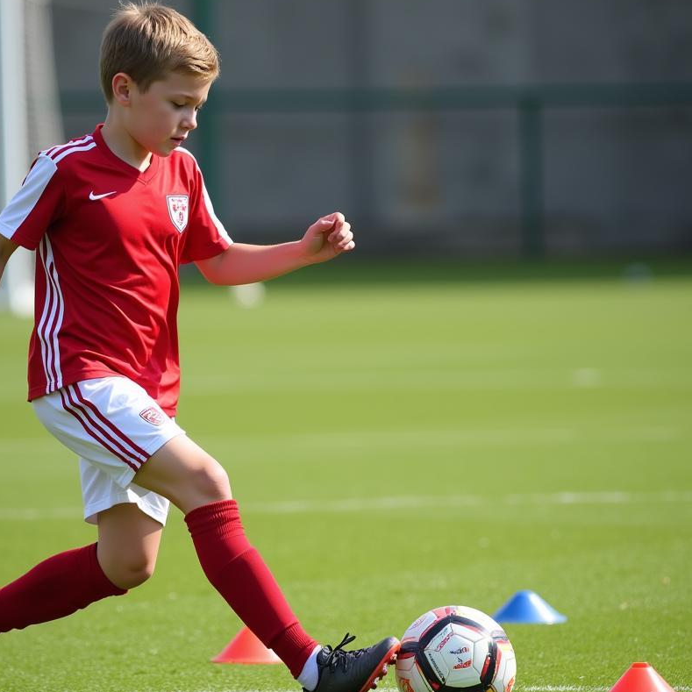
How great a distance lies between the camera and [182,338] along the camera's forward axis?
105 feet

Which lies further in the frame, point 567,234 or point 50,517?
point 567,234

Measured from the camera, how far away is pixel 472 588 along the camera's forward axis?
11.2 meters

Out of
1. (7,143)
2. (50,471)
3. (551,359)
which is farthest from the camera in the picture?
(7,143)

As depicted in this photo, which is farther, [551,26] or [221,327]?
[551,26]

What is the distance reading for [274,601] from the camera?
774cm

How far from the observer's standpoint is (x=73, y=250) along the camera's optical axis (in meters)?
8.06

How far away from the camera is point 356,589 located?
1134cm

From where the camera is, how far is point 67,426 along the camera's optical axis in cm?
784

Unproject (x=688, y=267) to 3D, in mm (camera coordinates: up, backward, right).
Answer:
(1336, -51413, 5807)

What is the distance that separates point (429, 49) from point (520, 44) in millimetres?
1827

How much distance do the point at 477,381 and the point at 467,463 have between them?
24.3 feet

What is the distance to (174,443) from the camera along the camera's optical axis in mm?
7696

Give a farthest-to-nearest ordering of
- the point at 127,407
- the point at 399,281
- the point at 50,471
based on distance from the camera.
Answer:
the point at 399,281, the point at 50,471, the point at 127,407

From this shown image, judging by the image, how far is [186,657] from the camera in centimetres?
958

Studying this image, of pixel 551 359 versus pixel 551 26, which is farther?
pixel 551 26

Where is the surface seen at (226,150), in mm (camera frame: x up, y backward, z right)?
(3826, -59305, -2334)

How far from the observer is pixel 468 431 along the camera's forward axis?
19.5m

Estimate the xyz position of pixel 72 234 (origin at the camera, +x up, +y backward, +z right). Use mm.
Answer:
(297, -8065, -729)

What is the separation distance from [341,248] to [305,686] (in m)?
1.45

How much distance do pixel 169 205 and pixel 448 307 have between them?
29.6 meters

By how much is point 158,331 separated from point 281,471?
346 inches

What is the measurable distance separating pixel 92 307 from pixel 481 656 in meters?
1.37
